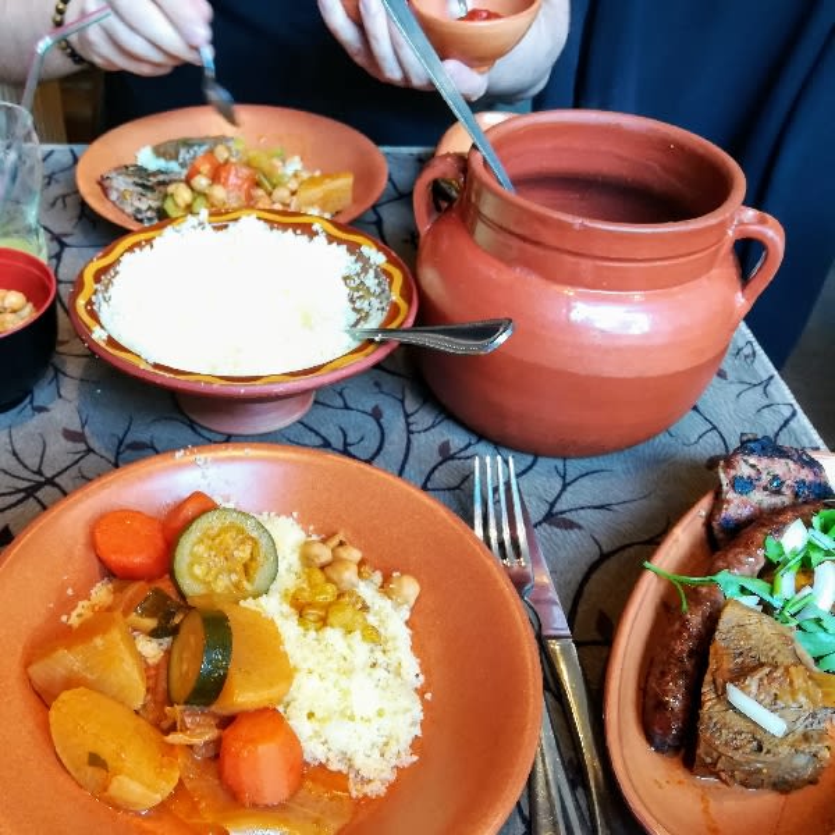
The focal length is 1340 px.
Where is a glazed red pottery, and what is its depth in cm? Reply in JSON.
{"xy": [586, 277], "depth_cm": 71.7}
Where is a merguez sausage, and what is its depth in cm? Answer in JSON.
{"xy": [699, 635], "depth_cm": 65.2}
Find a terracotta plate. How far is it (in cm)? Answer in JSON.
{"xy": [253, 130], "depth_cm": 106.1}
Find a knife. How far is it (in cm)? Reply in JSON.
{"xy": [569, 679], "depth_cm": 66.4}
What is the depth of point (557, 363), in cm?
73.4
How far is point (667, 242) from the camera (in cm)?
70.1
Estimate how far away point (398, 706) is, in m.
0.645
